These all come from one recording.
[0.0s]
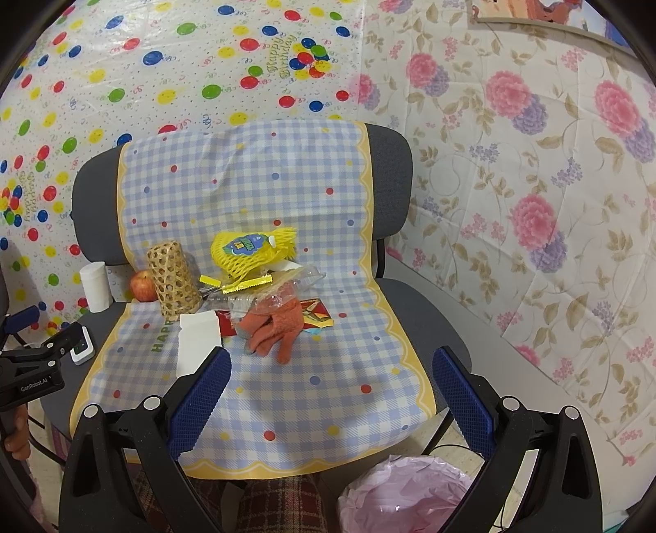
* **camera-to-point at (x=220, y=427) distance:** 10.5 inches
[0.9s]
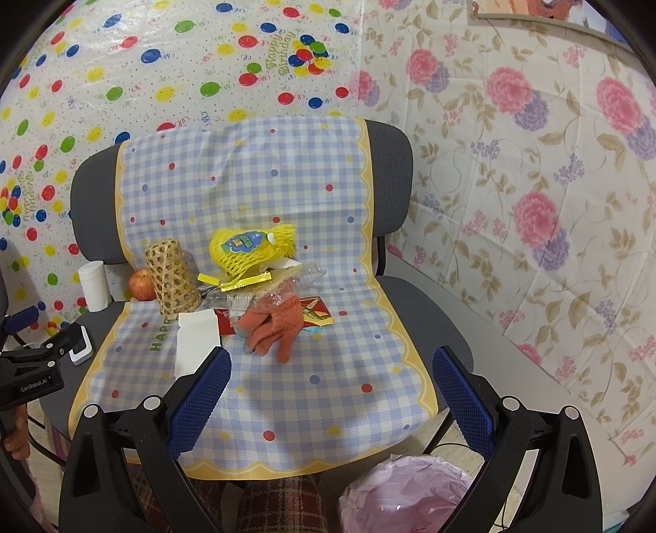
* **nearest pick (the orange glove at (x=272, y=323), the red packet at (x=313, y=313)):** The orange glove
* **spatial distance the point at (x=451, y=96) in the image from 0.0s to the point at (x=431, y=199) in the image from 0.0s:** 11.0 inches
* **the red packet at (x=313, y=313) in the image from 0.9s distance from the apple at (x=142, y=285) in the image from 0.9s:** 14.8 inches
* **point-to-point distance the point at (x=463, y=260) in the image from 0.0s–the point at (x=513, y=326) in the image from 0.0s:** 8.0 inches
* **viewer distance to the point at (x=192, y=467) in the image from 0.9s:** 8.7 inches
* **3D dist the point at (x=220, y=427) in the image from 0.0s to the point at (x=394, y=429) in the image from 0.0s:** 9.1 inches
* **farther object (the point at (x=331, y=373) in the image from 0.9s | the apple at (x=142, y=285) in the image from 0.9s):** The apple at (x=142, y=285) in the image from 0.9s
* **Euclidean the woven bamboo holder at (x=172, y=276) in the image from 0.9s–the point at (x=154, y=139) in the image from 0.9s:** 11.9 inches
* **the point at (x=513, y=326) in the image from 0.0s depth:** 18.0 inches
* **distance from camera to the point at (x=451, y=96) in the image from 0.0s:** 16.8 inches
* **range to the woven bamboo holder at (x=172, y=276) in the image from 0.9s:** 14.8 inches
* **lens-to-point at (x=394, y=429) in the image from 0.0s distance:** 11.5 inches
